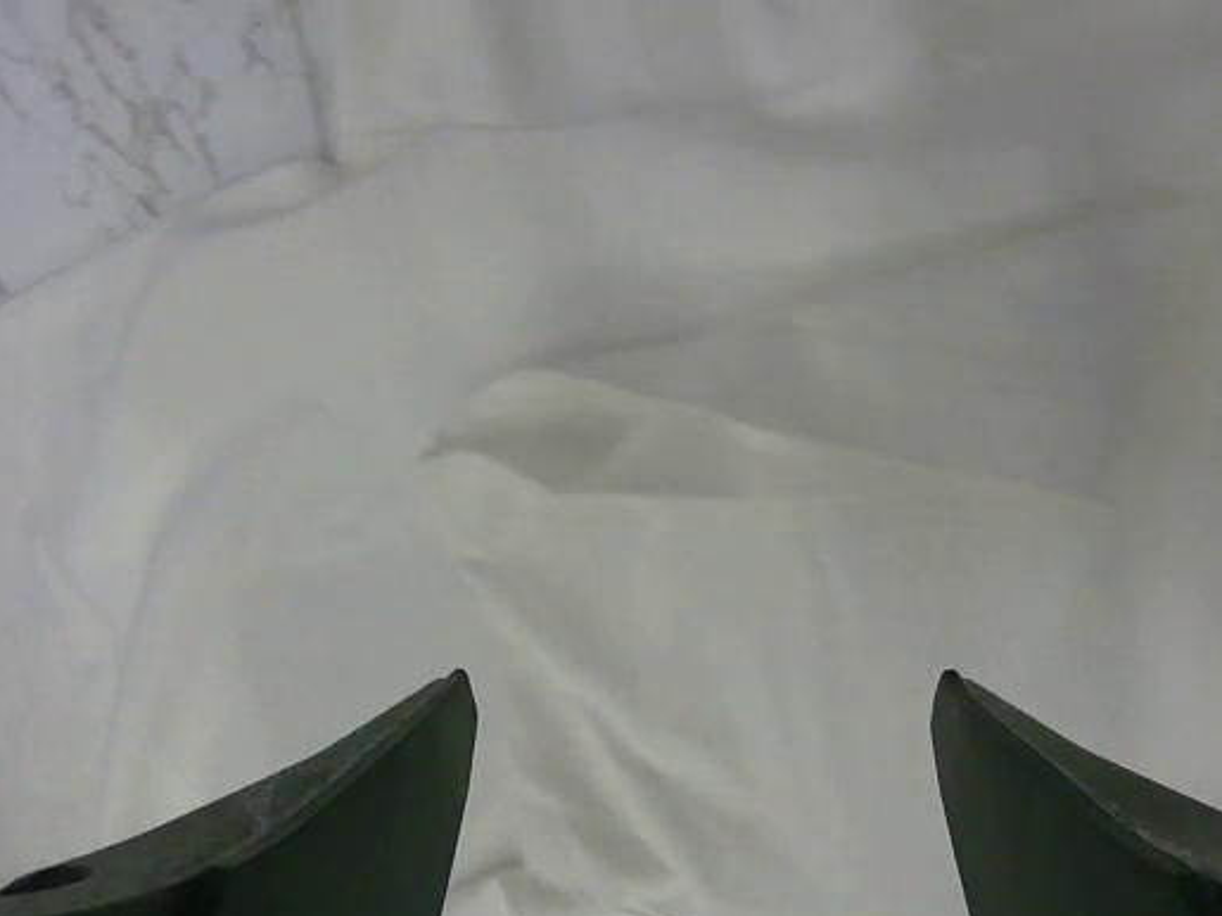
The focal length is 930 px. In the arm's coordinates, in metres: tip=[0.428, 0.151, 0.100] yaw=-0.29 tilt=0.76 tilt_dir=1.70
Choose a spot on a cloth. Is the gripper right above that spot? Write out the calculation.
Cloth: at (798, 361)
Where the gripper would land: (827, 595)
Error right in the picture ≈ -0.007 m
Error up in the picture ≈ 0.056 m
Picture right, in the arm's axes = (cos(yaw), sin(yaw)) = (cos(-0.29), sin(-0.29)) = (0.958, -0.286)
Picture up, in the arm's axes = (-sin(yaw), cos(yaw)) = (0.286, 0.958)
Move = error right × picture right + error up × picture up = -0.007 × (0.958, -0.286) + 0.056 × (0.286, 0.958) = (0.009, 0.056) m
New position = tip + move = (0.428, 0.151) + (0.009, 0.056) = (0.437, 0.207) m
Length of the move = √(0.009² + 0.056²) = 0.057 m
Lined up (within 0.02 m)? 0.057 ≥ 0.02, so no
